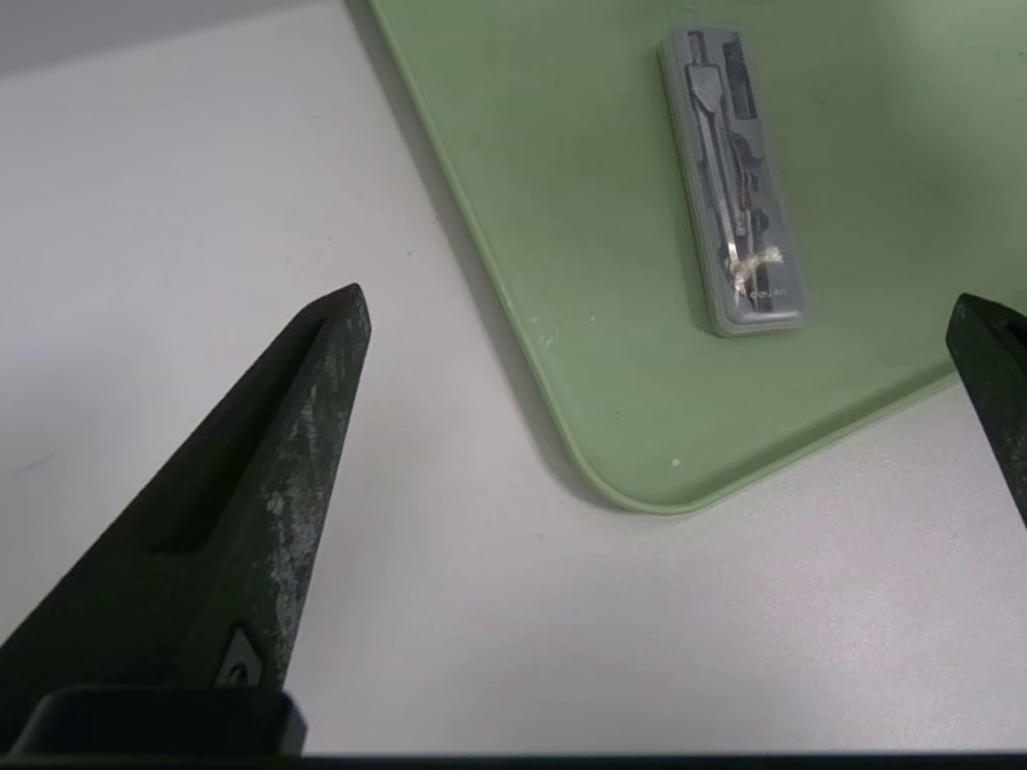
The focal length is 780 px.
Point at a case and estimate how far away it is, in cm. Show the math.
Location: (732, 177)
Edge pixels: (685, 188), (773, 170)
Apparent size = sqrt((773 - 685)^2 + (188 - 170)^2) = 90 px
Physical size: about 3.5 cm
Depth = focal length * physical size / apparent size = 780 * 3.5 / 90 = 30.3 cm
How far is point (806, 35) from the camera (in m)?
0.327
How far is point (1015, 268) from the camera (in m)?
0.319
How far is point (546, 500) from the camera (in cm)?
25.6
